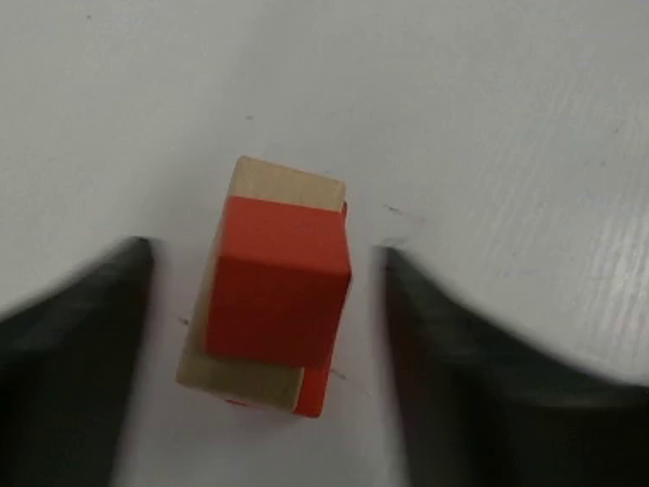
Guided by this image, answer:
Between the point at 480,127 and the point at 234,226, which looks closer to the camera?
the point at 234,226

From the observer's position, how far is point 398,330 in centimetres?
12.4

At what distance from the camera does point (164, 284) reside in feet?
0.771

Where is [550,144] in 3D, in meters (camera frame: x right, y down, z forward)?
(0.091, -0.040, 0.271)

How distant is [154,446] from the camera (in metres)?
0.222

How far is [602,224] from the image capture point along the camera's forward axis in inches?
10.46

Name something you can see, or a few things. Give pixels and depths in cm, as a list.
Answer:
- tower [279, 284]: 15.0 cm

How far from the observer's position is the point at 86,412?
0.105m

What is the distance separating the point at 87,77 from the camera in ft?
0.819

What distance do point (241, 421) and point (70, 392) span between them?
13.6cm

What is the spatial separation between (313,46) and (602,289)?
0.478ft

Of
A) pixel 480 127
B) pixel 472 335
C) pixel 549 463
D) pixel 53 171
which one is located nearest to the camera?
pixel 549 463

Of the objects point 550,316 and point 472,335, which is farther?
point 550,316

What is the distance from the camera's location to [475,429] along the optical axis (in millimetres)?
74

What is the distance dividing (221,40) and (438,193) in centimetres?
10.5

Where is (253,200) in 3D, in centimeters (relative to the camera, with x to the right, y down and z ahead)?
(-1.8, -1.1, 16.8)

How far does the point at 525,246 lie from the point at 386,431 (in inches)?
3.40

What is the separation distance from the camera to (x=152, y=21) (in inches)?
10.22
